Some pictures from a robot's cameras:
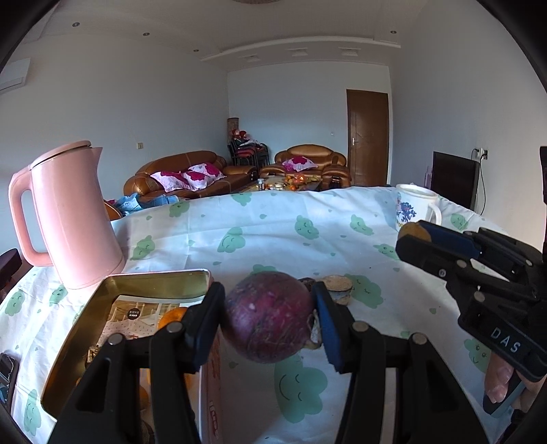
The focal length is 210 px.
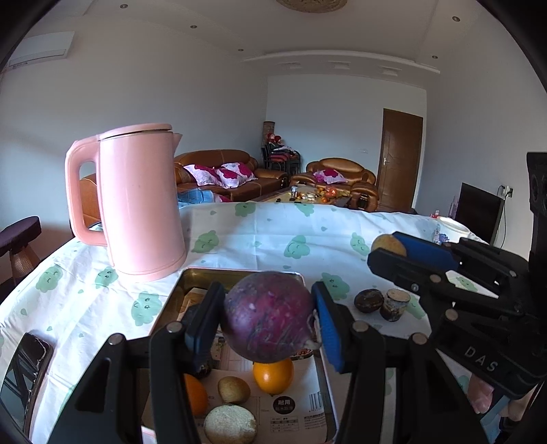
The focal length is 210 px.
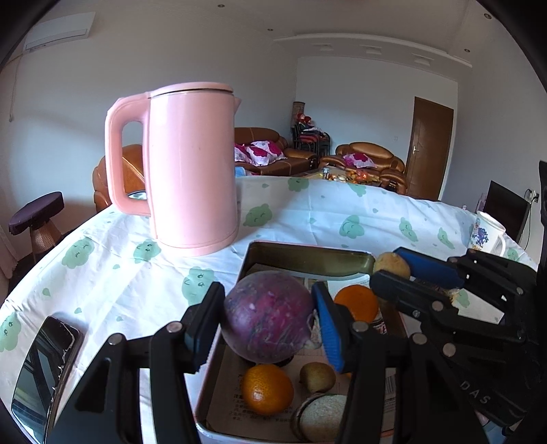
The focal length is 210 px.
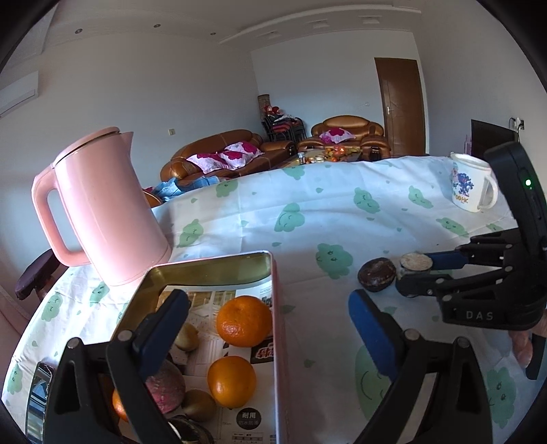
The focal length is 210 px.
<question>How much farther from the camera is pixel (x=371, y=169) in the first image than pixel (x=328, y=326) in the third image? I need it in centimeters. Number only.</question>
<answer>372</answer>
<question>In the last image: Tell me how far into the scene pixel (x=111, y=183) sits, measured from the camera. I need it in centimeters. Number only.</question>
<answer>21</answer>
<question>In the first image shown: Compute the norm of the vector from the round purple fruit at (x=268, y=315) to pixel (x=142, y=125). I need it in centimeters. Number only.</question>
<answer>316</answer>
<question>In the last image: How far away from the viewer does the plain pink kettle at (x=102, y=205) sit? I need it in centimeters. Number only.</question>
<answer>21</answer>
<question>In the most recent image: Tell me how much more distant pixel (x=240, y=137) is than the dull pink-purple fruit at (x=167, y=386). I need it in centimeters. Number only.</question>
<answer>308</answer>
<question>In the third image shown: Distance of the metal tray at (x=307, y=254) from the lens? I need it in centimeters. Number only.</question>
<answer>24</answer>
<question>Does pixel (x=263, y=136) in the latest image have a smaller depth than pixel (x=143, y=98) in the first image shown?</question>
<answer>Nope.</answer>
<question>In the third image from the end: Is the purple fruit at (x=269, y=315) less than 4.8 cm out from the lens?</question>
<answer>Nope.</answer>
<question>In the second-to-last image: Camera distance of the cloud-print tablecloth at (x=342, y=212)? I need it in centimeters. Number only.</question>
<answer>39</answer>
